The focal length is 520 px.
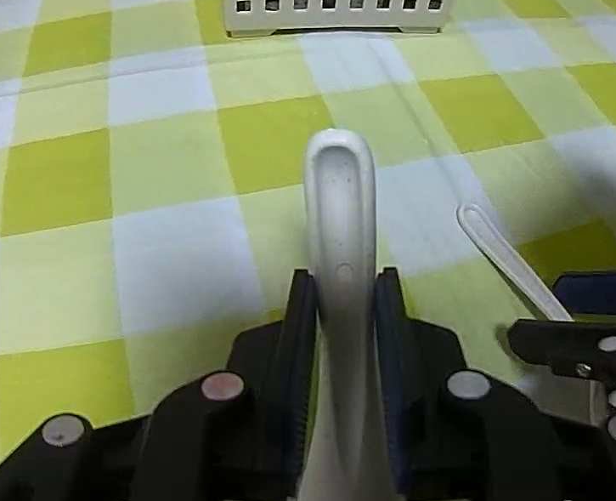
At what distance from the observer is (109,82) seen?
267 mm

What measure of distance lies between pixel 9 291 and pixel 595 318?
24.9 centimetres

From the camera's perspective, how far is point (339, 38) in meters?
0.299

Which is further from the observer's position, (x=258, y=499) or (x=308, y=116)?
(x=308, y=116)

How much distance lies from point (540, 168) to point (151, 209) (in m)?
0.193

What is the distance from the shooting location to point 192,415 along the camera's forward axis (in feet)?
0.257

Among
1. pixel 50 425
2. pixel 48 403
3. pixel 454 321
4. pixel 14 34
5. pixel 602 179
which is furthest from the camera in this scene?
pixel 14 34

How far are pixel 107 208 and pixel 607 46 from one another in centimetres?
35.7

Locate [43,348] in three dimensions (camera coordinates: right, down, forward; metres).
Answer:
(-0.103, 0.042, 0.186)

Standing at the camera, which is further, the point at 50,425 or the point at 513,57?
the point at 513,57

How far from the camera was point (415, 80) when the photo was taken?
0.927ft

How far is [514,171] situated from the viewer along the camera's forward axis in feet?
0.817

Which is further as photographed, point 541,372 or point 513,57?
point 513,57

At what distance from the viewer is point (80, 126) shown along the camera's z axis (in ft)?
0.814

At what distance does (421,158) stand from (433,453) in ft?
0.641

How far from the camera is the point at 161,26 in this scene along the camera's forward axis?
29.9 centimetres

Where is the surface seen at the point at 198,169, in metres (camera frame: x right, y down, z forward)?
(-0.051, -0.036, 0.238)

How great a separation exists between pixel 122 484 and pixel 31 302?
14.8 centimetres

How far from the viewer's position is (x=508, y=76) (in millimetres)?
292

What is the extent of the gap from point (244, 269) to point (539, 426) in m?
0.154

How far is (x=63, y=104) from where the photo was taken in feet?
0.844

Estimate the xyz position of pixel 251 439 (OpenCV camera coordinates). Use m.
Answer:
(-0.009, 0.030, 0.079)

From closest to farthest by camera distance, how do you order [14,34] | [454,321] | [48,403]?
[48,403]
[454,321]
[14,34]
